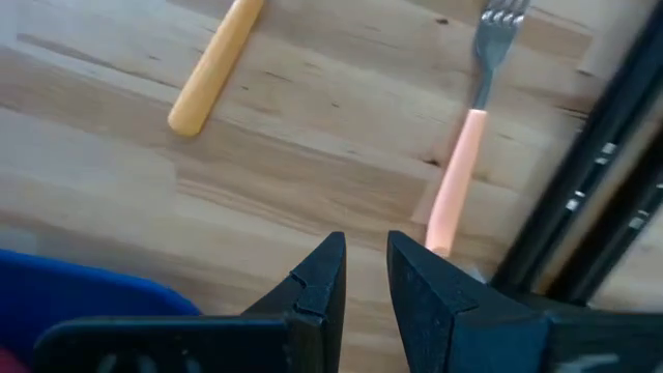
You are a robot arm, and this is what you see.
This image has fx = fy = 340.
the fork left or right of hand: right
gripper advance to level with the fork: 13 cm
Wrist-cam up/down from the gripper's centerline toward the fork: up
